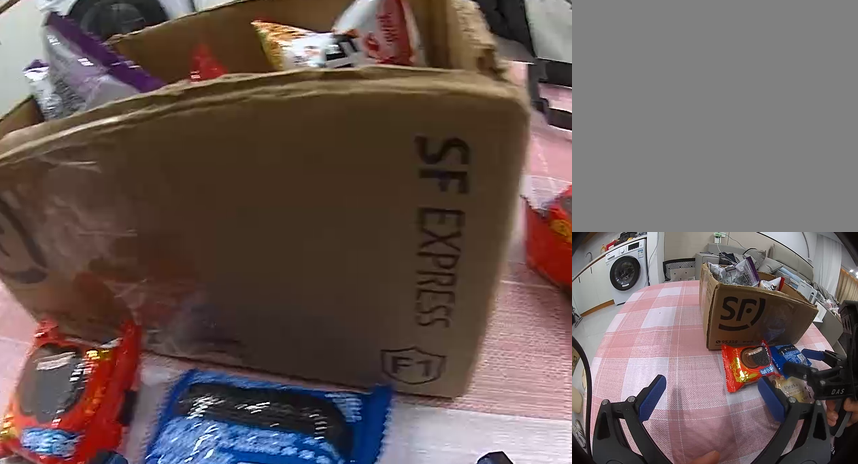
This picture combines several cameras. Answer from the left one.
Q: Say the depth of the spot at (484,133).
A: Depth: 70 millimeters.
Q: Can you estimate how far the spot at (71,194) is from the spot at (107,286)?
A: Just about 47 millimeters.
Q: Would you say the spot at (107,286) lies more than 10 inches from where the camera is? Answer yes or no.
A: no
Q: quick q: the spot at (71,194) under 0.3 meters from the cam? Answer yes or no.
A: yes
